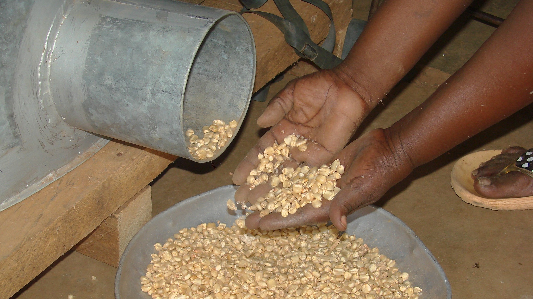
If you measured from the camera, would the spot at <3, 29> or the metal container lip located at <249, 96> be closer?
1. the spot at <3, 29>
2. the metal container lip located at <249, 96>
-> 1
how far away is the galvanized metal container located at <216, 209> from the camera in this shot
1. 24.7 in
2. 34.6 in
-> 2
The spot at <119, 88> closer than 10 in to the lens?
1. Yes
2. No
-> 2
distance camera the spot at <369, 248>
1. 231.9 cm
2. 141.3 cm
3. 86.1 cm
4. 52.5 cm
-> 3
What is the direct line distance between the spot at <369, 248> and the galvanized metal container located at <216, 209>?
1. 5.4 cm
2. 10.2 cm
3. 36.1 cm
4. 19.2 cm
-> 4
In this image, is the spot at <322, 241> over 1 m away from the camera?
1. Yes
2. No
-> 2
